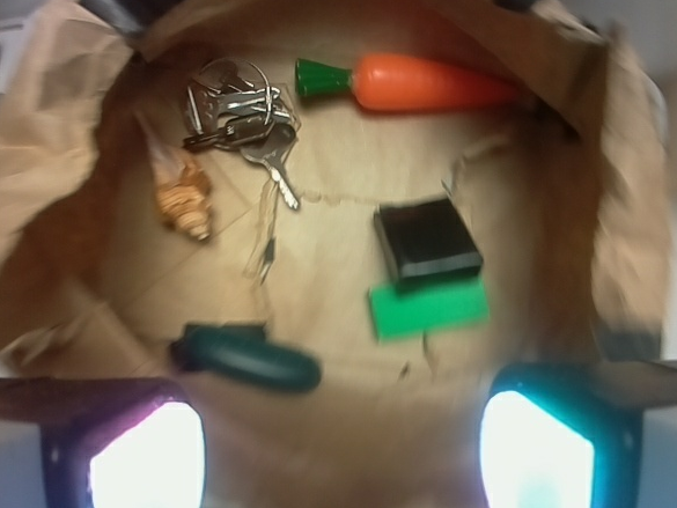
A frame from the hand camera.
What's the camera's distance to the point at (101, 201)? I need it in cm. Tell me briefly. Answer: 20.4 centimeters, roughly.
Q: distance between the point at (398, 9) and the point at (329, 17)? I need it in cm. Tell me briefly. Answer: Approximately 3.7 centimeters.
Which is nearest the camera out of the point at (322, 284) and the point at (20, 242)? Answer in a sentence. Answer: That's the point at (20, 242).
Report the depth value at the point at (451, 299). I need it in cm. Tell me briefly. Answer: Approximately 20.4 centimeters.
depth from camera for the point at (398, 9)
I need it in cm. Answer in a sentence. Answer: I'd say 19.4 centimeters.
